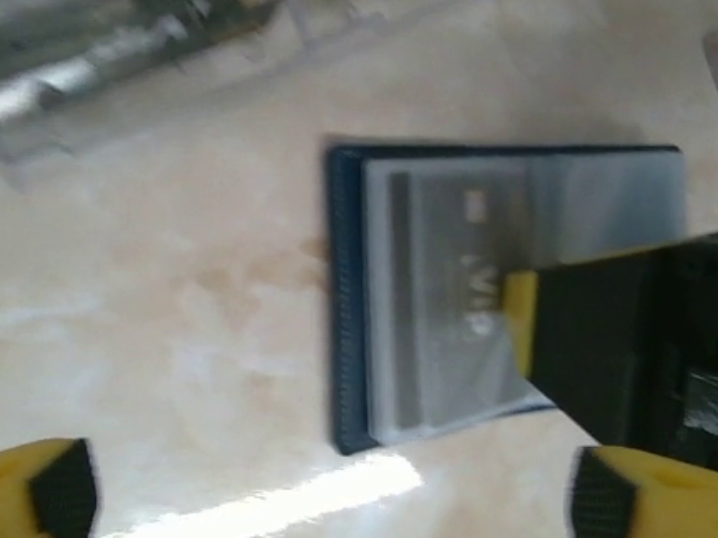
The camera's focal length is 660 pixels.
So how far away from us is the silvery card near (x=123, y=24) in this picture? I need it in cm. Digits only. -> 14.6
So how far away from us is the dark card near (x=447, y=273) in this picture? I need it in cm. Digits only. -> 22.8
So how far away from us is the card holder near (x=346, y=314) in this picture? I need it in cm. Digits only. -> 21.4
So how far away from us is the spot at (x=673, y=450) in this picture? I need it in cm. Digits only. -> 17.0
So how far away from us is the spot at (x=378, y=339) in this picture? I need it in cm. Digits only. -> 21.6
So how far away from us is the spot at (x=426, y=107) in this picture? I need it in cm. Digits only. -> 23.2
